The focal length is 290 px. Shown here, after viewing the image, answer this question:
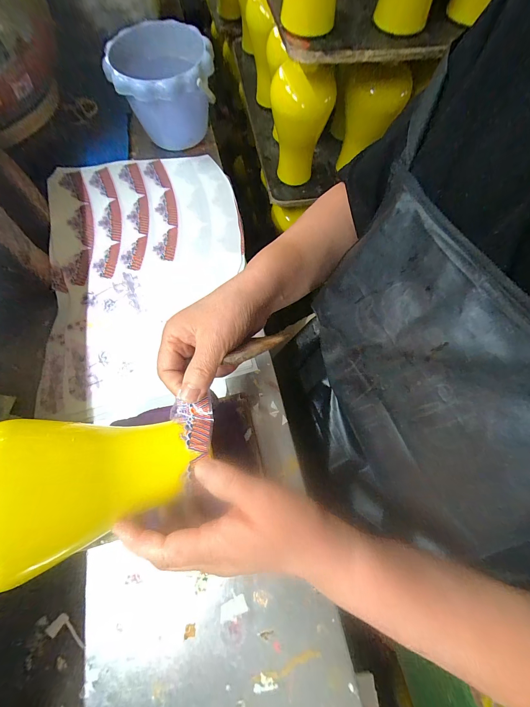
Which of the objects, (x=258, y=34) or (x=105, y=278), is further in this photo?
(x=258, y=34)

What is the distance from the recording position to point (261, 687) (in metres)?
0.270

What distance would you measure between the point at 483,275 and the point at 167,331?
233 mm

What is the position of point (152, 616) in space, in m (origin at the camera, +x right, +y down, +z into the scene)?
(-0.114, 0.265, 0.288)

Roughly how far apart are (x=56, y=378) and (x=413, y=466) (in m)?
0.404

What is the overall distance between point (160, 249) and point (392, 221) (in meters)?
0.334

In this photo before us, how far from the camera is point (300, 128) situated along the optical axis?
487mm

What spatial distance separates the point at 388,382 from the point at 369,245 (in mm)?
115

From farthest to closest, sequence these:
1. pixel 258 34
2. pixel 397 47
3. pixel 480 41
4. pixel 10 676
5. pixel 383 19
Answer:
pixel 258 34, pixel 383 19, pixel 397 47, pixel 10 676, pixel 480 41

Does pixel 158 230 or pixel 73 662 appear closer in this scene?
pixel 73 662

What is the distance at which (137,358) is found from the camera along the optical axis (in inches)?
14.65

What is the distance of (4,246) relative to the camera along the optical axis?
33.0 centimetres

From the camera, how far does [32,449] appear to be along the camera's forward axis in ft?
0.650

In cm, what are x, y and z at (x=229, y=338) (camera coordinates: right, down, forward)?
(-3.0, -1.2, 23.7)

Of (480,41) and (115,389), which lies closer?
(480,41)

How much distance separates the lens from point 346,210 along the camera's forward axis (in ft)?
1.059

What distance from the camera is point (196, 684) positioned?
0.886 ft

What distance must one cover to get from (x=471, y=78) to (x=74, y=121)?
594 millimetres

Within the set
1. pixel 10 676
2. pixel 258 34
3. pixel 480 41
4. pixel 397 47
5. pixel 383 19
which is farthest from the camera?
pixel 258 34

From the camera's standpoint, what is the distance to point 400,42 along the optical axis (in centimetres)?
34.8

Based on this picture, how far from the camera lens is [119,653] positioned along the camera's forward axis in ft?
0.909

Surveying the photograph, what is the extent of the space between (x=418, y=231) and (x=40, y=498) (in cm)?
31.6

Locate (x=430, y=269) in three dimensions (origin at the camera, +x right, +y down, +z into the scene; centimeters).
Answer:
(11.5, -5.9, 19.9)
